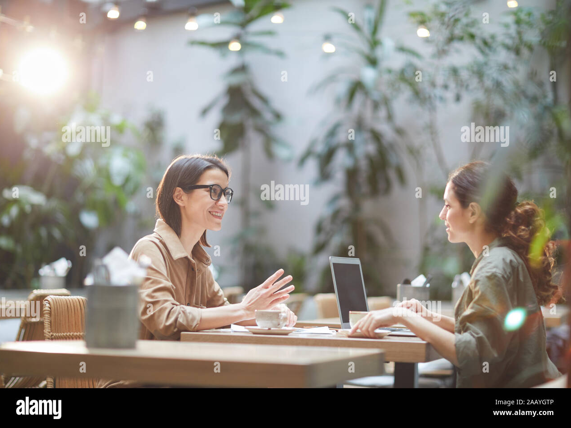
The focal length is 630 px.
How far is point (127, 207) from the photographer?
24.9 feet

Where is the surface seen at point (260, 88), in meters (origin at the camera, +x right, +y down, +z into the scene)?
(-0.31, -1.57, 7.90)

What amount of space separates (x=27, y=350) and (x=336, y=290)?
42.6 inches

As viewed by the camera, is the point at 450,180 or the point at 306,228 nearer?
the point at 450,180

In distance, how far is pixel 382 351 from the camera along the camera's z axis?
4.99 ft

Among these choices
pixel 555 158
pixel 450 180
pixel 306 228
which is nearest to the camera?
pixel 450 180

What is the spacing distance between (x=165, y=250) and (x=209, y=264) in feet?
0.92

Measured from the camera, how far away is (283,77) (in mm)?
7719

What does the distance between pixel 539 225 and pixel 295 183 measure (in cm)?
565

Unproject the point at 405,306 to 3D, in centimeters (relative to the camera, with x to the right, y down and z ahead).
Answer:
(41, 32, 218)

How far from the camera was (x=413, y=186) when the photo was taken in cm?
688

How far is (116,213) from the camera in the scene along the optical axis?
7799mm

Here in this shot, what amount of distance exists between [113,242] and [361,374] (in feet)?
23.2

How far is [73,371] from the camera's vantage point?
1351 mm

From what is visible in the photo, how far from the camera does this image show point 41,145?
7149 mm

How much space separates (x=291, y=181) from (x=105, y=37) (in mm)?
3476

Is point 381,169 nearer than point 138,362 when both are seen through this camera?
No

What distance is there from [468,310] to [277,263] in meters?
5.51

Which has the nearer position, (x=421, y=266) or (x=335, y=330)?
(x=335, y=330)

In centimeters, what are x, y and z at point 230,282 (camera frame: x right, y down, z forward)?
(-66, 82, 756)

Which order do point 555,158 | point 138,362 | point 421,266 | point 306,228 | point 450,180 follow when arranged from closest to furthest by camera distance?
point 138,362 < point 450,180 < point 555,158 < point 421,266 < point 306,228

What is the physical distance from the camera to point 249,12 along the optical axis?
22.1 feet

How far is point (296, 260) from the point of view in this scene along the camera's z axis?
705 cm
